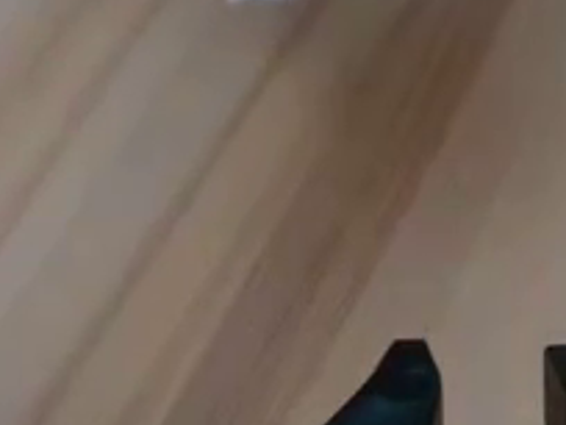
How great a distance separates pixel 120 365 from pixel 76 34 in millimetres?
96

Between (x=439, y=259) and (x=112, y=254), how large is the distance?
0.079m

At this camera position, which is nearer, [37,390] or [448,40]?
[37,390]

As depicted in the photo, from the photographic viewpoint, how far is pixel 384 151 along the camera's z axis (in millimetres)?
233

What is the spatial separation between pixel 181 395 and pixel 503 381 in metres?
0.073

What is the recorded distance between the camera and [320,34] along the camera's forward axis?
9.91 inches

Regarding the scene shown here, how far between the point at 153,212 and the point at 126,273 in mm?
17

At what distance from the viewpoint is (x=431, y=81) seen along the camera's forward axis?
242mm

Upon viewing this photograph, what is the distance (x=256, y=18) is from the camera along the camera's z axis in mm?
256

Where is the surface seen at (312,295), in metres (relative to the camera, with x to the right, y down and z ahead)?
(0.008, 0.020, 0.216)

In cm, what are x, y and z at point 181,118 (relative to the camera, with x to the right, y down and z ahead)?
(-2.5, -2.4, 24.2)

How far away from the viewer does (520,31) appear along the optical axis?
0.248 meters

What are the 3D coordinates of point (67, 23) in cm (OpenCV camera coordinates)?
(-5.7, -5.1, 25.8)

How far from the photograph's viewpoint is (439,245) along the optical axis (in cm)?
22.0

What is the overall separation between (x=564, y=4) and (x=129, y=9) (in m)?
0.123

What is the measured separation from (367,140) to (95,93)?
7.3 centimetres

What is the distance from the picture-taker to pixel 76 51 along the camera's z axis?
254 mm

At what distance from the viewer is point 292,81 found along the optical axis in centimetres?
24.5

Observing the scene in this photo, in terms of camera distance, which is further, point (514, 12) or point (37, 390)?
point (514, 12)

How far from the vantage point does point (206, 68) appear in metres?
0.249

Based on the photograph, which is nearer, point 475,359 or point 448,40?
point 475,359
